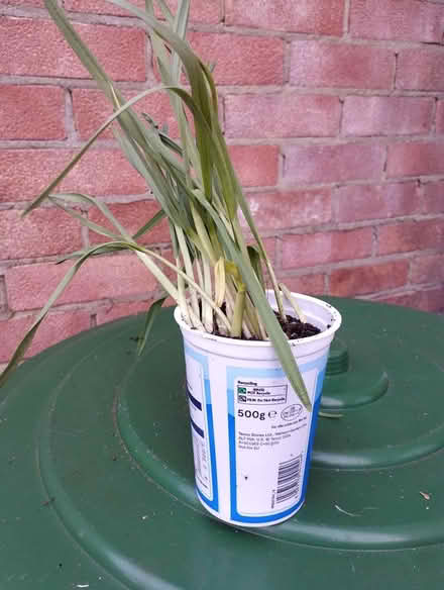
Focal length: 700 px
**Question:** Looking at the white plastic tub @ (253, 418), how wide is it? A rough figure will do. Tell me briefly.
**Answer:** About 8 centimeters across.

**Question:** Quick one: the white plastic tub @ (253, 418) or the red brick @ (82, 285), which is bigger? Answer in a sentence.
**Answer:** The bigger one is the red brick.

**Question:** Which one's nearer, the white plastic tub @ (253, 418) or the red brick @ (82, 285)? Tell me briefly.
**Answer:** Going with the white plastic tub.

